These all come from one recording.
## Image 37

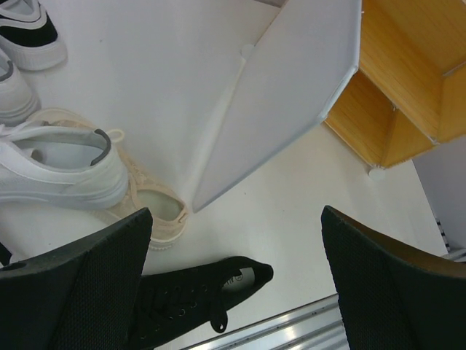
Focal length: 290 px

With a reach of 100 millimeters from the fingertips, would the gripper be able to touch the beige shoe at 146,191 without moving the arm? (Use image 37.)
no
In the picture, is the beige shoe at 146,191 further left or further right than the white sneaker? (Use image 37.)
right
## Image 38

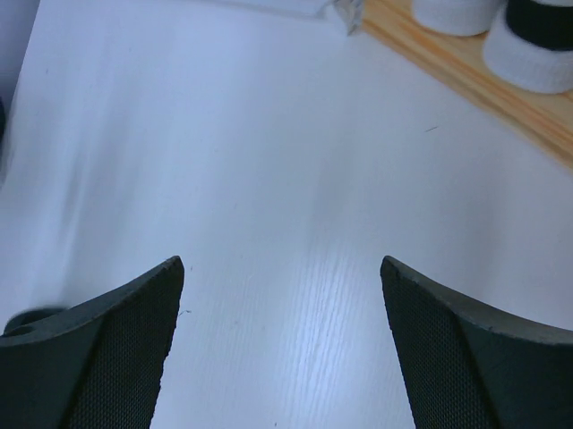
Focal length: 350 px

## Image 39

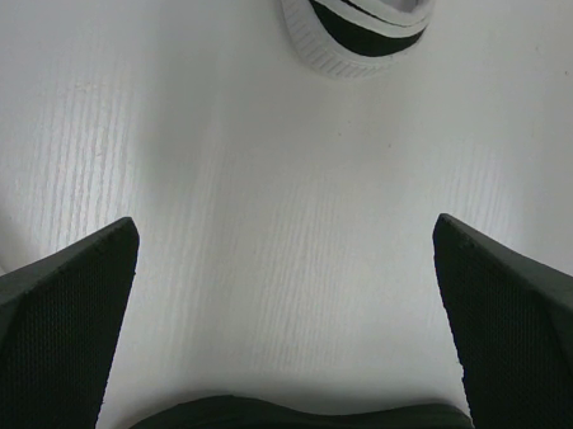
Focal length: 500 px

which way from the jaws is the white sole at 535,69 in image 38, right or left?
right
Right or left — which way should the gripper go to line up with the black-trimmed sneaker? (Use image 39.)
right
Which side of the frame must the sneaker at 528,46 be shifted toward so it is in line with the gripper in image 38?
left
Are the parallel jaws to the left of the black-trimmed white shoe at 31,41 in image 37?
no
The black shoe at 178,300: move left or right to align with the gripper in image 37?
right
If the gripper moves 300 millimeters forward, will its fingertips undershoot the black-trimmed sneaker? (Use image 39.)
no
